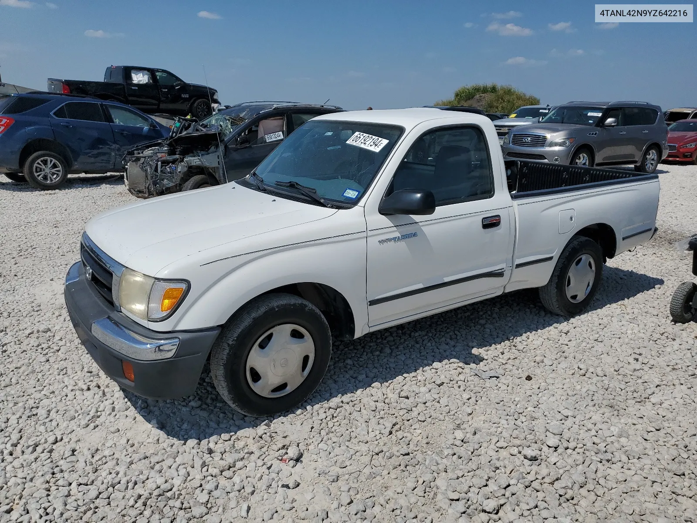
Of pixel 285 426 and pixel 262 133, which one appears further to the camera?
pixel 262 133

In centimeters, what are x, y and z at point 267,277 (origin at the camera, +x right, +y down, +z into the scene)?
(-47, 9, 323)

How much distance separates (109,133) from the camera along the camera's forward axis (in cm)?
1169

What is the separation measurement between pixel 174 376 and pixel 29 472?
942mm

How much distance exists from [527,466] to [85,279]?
3.04m

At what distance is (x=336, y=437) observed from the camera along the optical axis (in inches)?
133

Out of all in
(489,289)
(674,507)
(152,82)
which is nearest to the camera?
(674,507)

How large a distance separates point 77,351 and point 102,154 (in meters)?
8.44

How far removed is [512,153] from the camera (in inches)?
527

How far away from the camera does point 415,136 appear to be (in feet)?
12.8

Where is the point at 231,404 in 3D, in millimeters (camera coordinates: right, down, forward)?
(-702, 862, 3344)

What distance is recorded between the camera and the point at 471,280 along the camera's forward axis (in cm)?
419

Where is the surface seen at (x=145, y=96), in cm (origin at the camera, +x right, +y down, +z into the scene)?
(-654, -532, 1786)

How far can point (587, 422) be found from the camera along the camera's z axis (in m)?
3.55

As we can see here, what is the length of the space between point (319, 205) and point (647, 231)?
3.55 m

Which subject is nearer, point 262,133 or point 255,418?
point 255,418

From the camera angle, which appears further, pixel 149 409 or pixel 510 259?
pixel 510 259

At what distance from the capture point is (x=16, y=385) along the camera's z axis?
12.6 feet

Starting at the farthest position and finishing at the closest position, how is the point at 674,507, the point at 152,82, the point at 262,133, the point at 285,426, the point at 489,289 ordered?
the point at 152,82
the point at 262,133
the point at 489,289
the point at 285,426
the point at 674,507

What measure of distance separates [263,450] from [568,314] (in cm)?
315

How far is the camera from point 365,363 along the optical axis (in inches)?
167

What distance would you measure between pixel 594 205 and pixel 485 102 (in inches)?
1410

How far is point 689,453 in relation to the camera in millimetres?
3244
